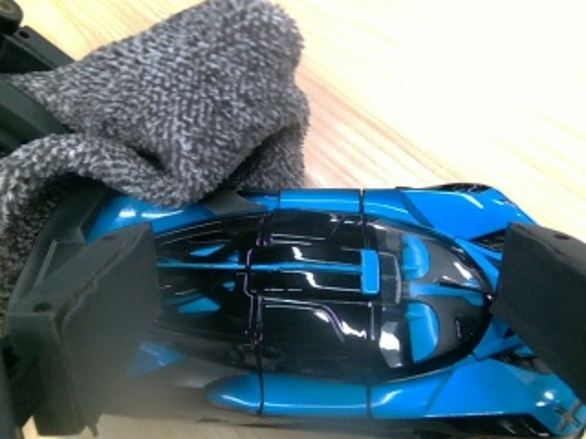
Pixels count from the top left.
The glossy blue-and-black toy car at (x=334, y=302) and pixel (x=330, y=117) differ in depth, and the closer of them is the glossy blue-and-black toy car at (x=334, y=302).
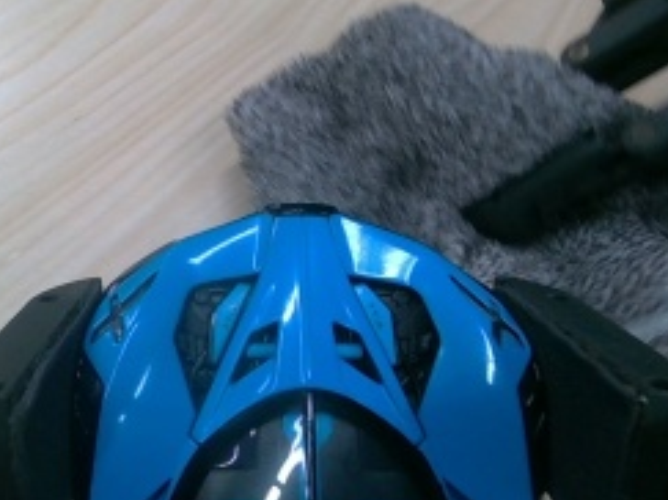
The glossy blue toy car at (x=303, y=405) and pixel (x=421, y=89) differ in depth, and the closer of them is the glossy blue toy car at (x=303, y=405).
